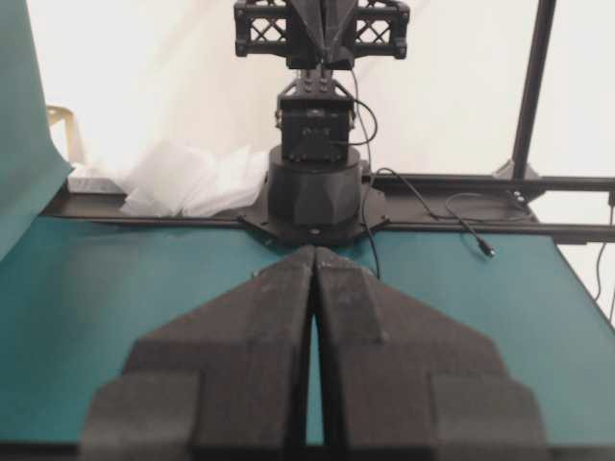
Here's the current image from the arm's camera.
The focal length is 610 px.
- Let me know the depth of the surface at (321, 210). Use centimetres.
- 59cm.
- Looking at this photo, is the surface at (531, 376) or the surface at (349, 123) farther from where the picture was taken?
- The surface at (349, 123).
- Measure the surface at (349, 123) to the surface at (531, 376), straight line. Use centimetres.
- 27cm.
